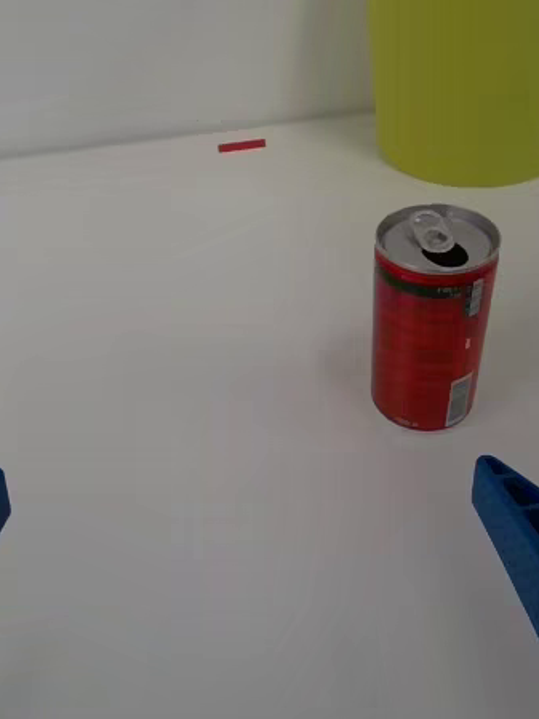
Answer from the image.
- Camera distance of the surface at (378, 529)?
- 27.6 centimeters
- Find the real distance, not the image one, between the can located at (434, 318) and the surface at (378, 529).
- 9.3 centimeters
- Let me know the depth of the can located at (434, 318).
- 26.8 centimeters
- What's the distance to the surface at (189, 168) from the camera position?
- 55.9 centimeters
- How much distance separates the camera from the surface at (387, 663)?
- 23.6 centimeters
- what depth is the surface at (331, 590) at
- 25.8 centimeters
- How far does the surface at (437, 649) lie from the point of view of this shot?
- 23.8 centimeters
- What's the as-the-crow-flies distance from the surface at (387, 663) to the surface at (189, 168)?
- 44.5 centimeters
